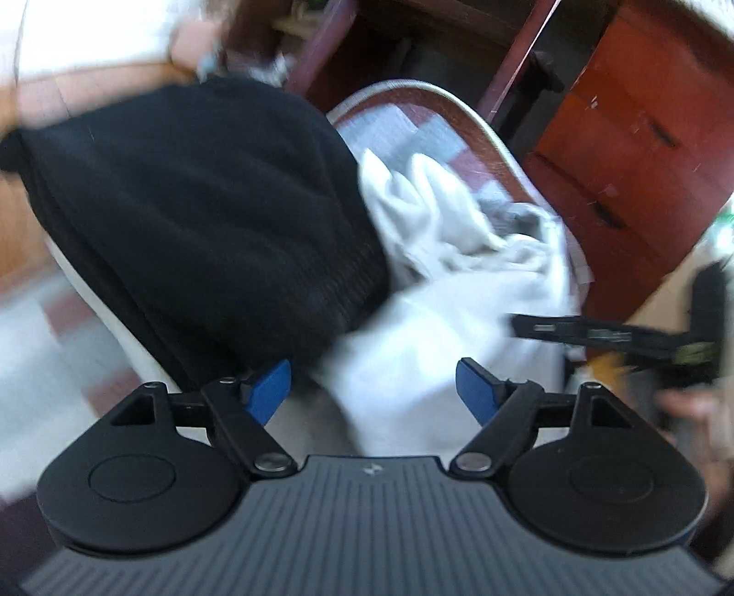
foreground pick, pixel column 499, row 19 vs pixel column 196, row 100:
pixel column 196, row 100
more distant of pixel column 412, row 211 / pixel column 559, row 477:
pixel column 412, row 211
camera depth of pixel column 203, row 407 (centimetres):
8.2
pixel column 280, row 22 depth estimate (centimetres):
78.2
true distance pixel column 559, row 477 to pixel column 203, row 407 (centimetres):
8.9
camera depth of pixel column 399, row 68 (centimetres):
76.9
